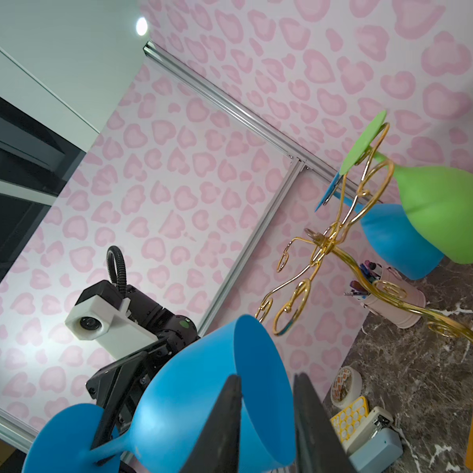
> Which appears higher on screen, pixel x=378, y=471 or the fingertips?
The fingertips are higher in the frame.
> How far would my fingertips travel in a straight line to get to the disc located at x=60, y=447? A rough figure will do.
Estimated at 8 inches.
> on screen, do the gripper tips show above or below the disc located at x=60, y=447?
The gripper tips appear above the disc located at x=60, y=447 in the frame.
